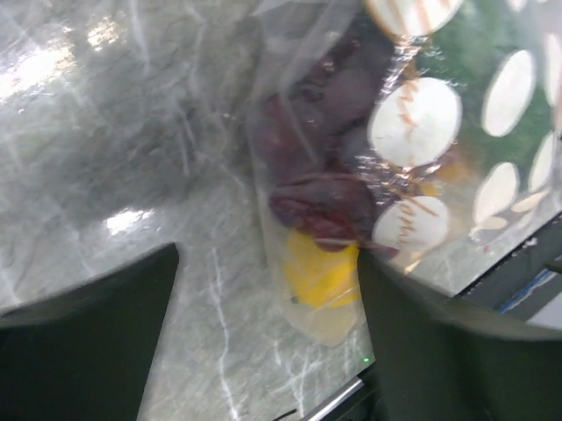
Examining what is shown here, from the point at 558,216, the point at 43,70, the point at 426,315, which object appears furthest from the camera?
the point at 558,216

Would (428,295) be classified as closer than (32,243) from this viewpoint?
Yes

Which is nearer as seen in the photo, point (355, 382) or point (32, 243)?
point (32, 243)

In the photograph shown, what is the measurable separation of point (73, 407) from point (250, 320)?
0.172m

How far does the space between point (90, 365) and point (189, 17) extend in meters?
0.154

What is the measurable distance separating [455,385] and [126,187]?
6.64 inches

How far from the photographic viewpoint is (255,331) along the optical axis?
0.252m

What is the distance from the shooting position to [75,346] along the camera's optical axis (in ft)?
0.255

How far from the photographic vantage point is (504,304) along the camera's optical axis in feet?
1.242

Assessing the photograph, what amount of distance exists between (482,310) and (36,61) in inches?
7.50

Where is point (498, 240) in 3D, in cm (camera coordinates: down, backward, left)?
(2.8, -33.5, -21.5)

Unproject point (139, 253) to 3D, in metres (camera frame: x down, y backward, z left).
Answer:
(0.024, -0.196, 0.080)

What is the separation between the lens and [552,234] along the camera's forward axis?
37.0cm

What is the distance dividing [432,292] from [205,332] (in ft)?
0.583

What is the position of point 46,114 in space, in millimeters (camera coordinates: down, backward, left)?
(-45, -155, 106)

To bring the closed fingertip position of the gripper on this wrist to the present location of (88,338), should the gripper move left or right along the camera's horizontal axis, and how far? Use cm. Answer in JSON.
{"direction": "left", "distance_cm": 4.1}

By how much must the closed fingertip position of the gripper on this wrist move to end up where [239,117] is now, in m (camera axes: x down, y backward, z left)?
(-0.071, -0.042, 0.017)

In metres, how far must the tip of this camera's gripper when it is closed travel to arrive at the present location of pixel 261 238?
0.075

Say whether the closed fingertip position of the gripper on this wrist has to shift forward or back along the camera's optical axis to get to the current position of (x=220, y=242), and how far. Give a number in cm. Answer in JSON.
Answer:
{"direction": "forward", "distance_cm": 6.5}

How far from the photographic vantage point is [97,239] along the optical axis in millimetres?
184

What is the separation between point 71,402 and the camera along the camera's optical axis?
0.258 ft

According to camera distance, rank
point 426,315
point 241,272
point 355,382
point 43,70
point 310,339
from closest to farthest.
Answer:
point 426,315 < point 43,70 < point 241,272 < point 310,339 < point 355,382

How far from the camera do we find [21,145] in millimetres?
155

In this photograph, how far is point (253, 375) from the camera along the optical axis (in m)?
0.268

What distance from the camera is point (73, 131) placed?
162mm

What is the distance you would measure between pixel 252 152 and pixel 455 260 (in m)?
0.230
